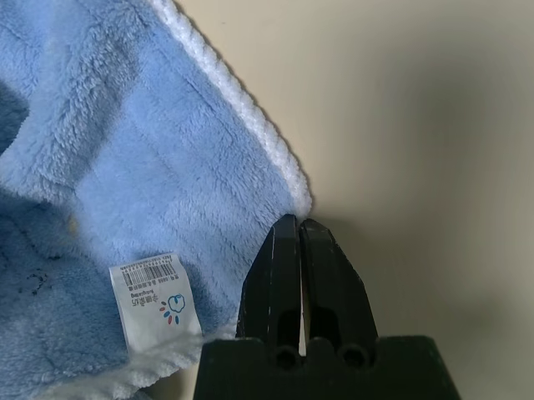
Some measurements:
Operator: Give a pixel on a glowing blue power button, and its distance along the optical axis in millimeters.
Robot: No glowing blue power button in view, so I can't say.
